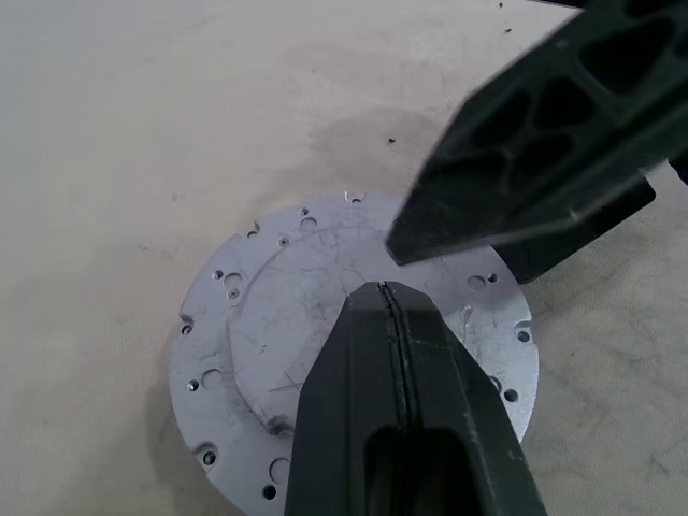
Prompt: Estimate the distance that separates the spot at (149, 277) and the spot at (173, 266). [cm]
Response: 1

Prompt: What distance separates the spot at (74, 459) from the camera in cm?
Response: 13

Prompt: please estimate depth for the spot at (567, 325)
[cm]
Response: 14

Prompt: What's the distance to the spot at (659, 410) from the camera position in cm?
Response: 12

